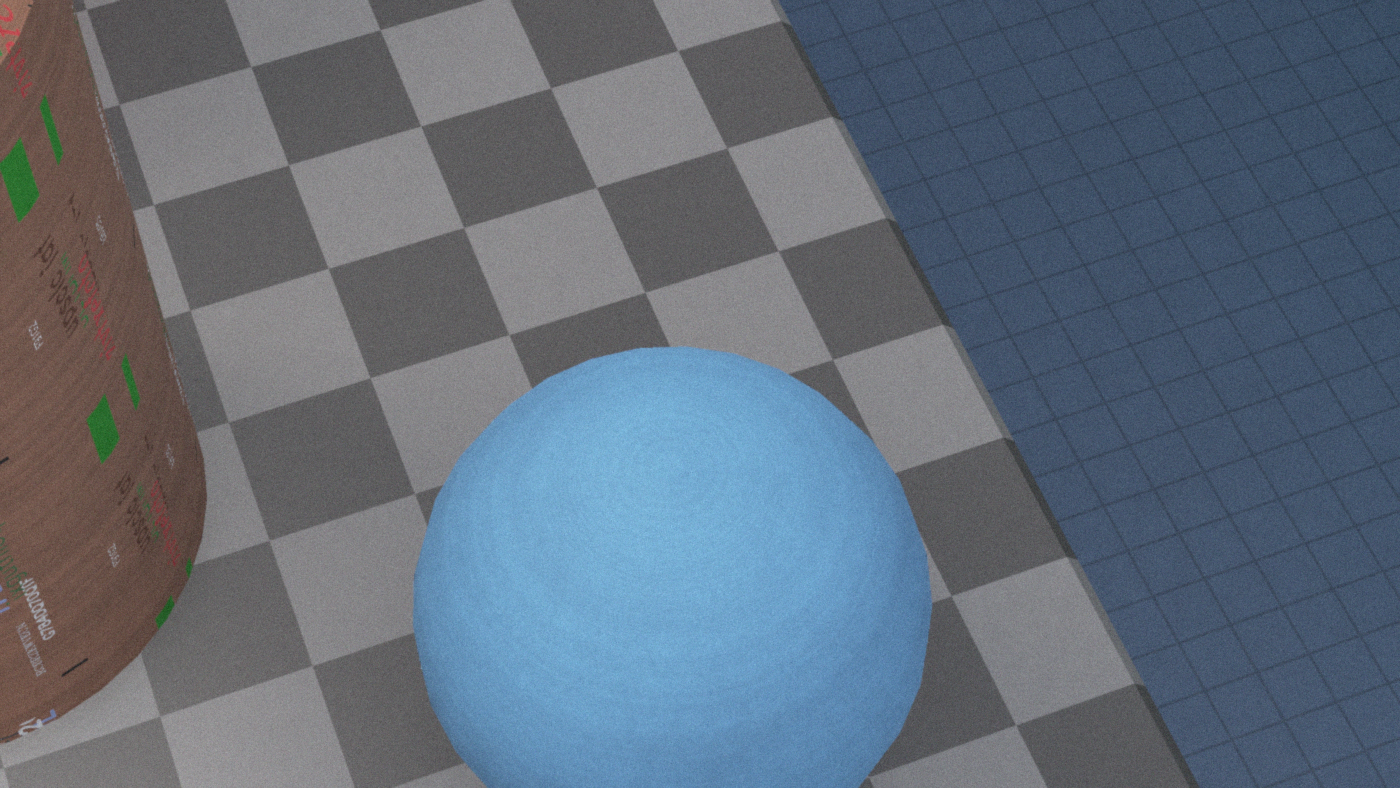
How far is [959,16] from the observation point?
1.324 meters

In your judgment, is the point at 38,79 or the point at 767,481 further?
the point at 767,481

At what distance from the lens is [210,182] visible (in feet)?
1.438

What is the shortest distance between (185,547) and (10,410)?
0.210 feet

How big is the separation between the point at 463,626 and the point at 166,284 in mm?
117

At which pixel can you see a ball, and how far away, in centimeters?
(672,584), 32.3 centimeters

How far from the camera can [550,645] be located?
326 millimetres

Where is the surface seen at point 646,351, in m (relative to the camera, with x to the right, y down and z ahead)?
(-0.007, -0.005, 0.351)

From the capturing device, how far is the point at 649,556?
32.3 cm

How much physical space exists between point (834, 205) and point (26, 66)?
0.542 feet

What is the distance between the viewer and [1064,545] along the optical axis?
400 mm

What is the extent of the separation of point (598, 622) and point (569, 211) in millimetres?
124

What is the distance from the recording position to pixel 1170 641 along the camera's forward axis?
113.1 cm

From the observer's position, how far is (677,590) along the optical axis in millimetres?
323

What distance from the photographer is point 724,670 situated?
0.323 m

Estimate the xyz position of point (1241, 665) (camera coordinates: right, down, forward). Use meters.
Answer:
(0.221, 0.111, 1.124)

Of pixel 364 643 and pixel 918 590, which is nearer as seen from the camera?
pixel 918 590

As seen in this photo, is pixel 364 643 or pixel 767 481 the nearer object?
pixel 767 481
